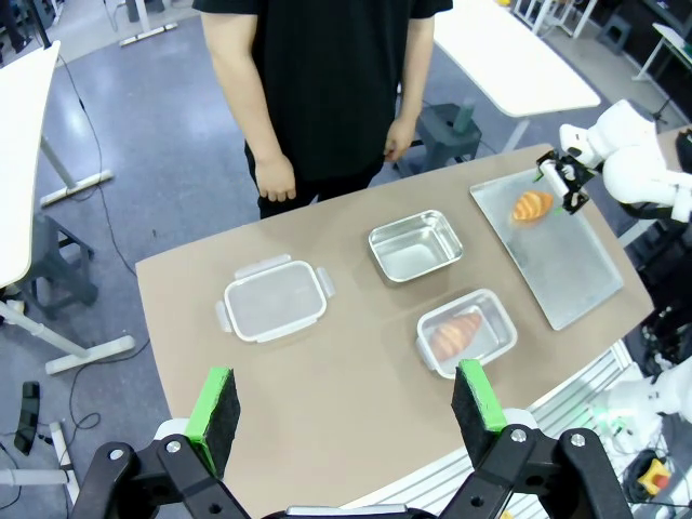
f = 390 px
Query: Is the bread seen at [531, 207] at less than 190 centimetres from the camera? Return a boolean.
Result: True
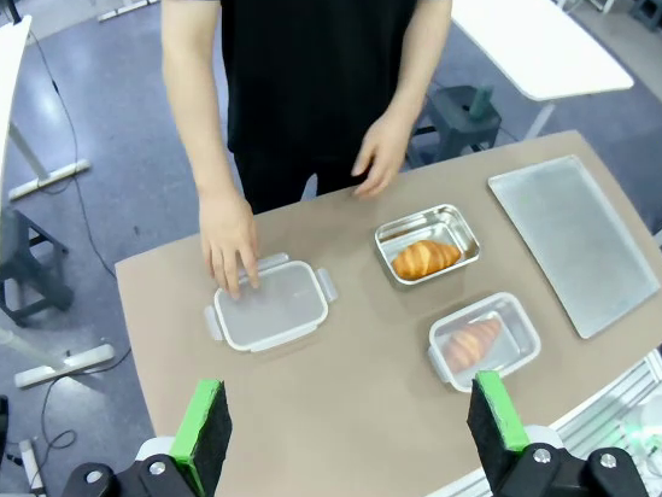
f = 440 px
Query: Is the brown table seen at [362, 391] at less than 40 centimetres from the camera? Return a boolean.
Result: False
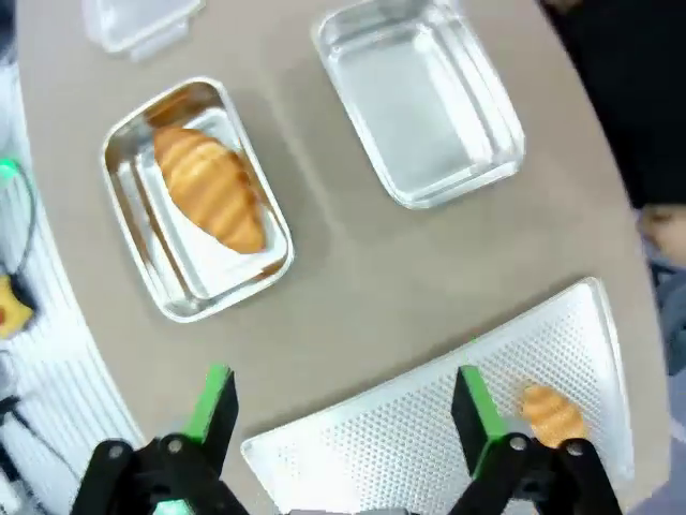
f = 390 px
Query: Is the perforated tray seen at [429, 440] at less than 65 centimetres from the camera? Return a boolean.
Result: True
